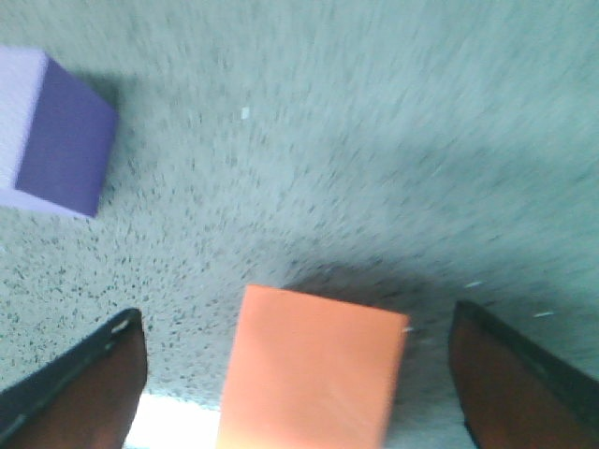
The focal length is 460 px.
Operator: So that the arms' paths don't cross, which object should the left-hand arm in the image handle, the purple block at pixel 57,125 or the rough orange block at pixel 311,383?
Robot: the purple block
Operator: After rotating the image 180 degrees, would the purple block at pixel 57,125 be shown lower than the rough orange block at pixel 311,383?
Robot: yes
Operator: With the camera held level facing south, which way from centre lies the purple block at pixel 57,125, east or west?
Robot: east
